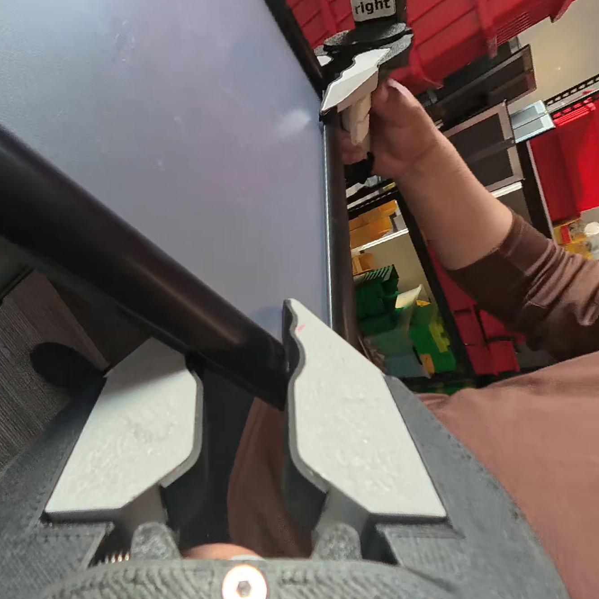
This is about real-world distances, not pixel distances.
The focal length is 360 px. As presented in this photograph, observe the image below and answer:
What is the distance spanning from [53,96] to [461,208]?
1.444 feet

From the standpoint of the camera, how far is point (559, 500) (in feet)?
0.814

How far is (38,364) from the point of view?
2.906 feet

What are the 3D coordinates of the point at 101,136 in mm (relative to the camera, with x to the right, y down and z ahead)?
(-56, -44, 100)

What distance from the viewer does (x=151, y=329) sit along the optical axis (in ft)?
0.282

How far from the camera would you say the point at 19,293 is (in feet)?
3.002

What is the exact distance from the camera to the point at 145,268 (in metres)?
0.081

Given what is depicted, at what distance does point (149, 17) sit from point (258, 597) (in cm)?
17.8

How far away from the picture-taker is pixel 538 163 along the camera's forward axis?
179.4cm

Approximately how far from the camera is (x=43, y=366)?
2.926 ft

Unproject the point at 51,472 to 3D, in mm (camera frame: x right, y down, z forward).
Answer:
(-48, 34, 60)

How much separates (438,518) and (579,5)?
9.169 feet

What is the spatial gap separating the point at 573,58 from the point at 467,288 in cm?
233.1

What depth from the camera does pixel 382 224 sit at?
230.6 centimetres

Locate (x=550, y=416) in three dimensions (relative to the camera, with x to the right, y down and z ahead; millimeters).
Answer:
(189, 95, 304)

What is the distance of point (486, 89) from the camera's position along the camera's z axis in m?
1.593
